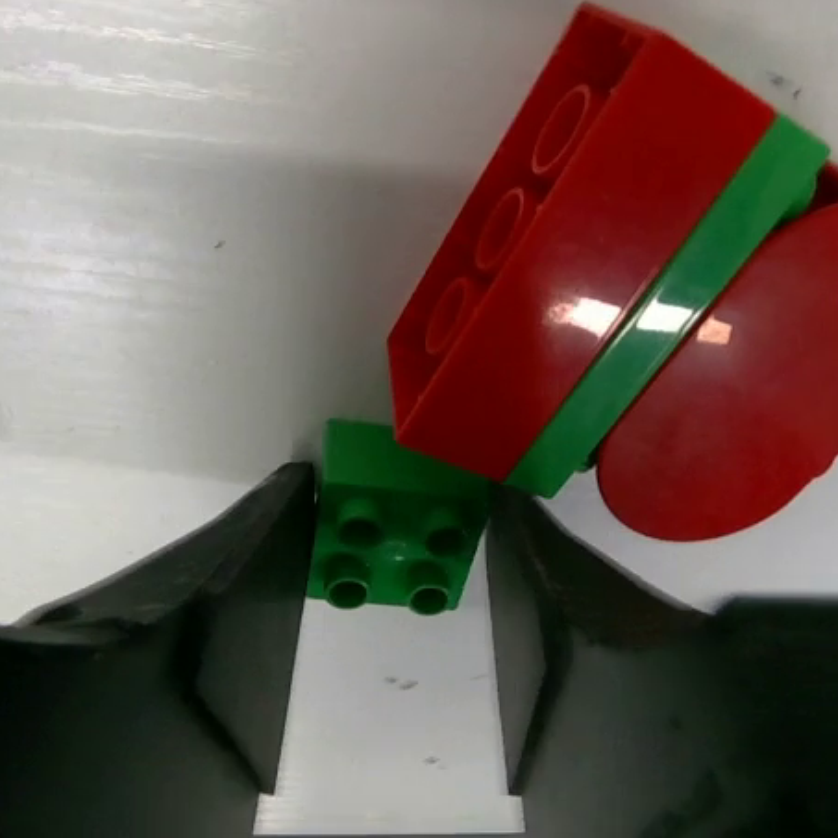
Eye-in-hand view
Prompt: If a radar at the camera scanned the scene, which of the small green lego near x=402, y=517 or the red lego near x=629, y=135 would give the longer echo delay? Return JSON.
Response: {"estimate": "the small green lego"}

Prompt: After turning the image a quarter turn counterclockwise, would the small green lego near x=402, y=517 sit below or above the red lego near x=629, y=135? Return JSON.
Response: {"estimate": "below"}

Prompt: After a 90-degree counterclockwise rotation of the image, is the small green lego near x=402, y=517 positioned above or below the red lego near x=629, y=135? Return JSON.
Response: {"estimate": "below"}

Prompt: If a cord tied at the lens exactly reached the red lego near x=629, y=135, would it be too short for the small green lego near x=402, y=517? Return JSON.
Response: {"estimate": "yes"}

